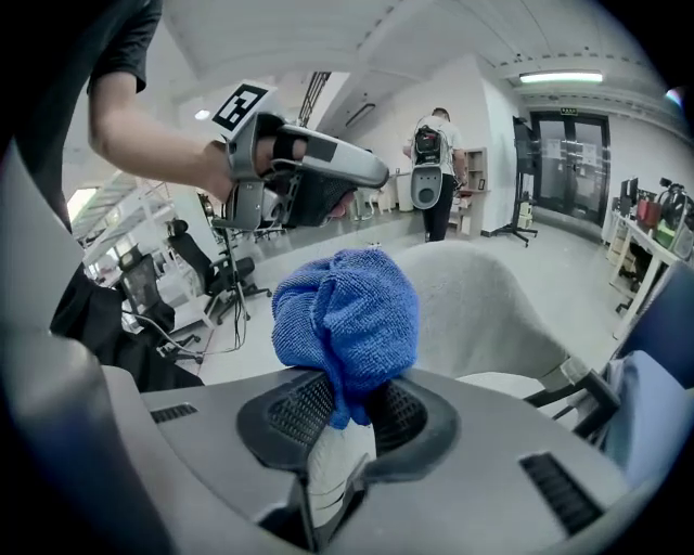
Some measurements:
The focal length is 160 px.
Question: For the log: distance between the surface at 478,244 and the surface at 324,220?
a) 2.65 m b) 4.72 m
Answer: a

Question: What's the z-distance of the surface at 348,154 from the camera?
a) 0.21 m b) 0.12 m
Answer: b

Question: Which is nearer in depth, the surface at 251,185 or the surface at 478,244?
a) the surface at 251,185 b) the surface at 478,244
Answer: a

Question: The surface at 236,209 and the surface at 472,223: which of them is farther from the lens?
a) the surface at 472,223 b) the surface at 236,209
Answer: a

